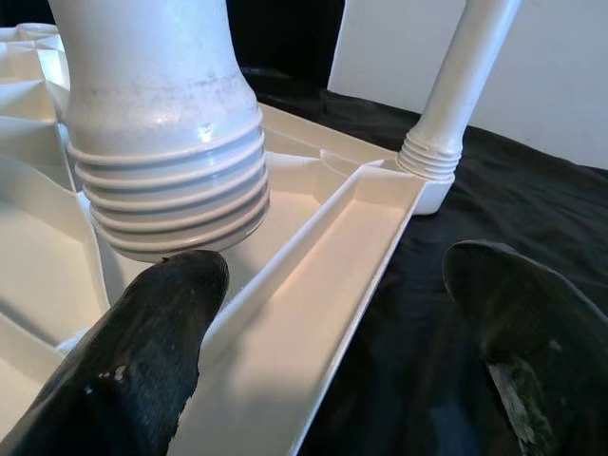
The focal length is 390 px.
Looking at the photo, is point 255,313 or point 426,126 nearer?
point 255,313

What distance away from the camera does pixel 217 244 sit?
10.7 centimetres

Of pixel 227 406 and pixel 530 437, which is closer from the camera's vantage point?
pixel 530 437

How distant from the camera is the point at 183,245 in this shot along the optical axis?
0.103 meters

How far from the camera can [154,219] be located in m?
0.100

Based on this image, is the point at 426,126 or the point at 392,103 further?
the point at 392,103

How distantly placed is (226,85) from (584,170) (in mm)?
563

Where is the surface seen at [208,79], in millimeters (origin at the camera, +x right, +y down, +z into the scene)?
(-24, -37, 98)

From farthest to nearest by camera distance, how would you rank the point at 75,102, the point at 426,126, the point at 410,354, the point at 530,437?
the point at 426,126 → the point at 410,354 → the point at 75,102 → the point at 530,437

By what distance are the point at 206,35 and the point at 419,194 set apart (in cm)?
19.3

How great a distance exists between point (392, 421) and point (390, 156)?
0.190 m

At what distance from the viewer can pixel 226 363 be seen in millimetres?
151

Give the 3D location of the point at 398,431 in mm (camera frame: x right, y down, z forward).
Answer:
(41, 87, 161)

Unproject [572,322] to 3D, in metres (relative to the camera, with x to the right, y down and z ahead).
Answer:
(0.047, 0.017, 0.065)

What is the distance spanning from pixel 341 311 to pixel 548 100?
0.499 m

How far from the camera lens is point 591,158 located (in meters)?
0.505

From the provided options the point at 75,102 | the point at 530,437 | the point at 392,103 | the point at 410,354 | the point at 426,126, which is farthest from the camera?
the point at 392,103

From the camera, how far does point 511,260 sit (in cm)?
8.0

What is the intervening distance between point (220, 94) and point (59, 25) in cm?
3.9

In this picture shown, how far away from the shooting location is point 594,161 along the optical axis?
50.4 centimetres

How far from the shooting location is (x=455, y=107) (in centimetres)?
26.1

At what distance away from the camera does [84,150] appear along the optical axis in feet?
0.314

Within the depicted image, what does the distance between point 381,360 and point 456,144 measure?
0.544 feet
